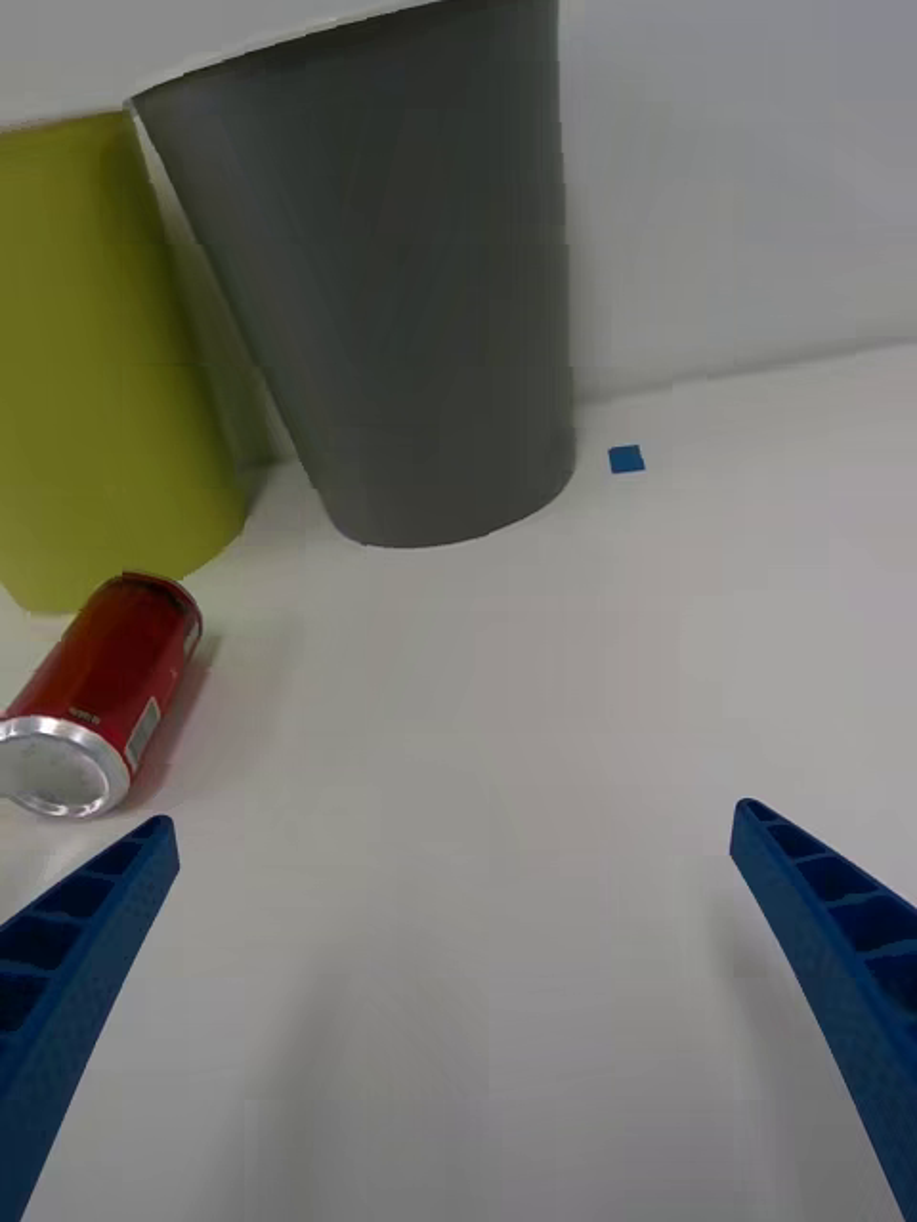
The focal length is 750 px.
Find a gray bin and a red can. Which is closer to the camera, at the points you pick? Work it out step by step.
Gray bin: pixel (402, 289), depth: about 32.5 cm
Red can: pixel (98, 697), depth: about 28.0 cm
Depths: 28.0 < 32.5
Closer: red can
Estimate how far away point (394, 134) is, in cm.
28.7
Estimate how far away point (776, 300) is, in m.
0.494
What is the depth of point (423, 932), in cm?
22.1
